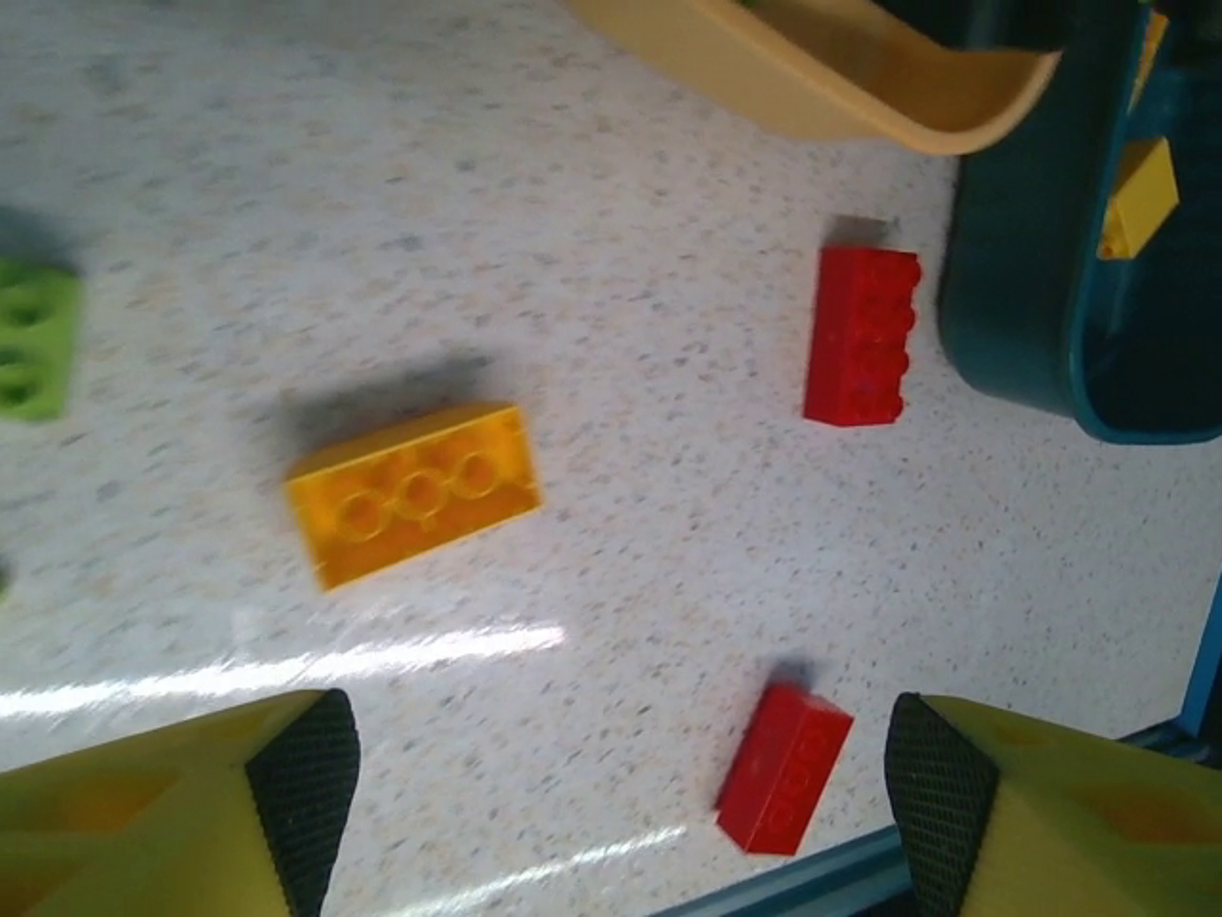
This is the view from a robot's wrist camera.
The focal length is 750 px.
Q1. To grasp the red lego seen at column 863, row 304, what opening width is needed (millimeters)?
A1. 34 mm

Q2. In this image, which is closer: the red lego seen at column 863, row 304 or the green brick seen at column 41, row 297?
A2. the green brick

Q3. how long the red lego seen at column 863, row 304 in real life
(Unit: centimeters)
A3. 6.2 cm

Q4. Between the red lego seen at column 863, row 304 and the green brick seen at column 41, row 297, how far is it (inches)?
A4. 9.2 in

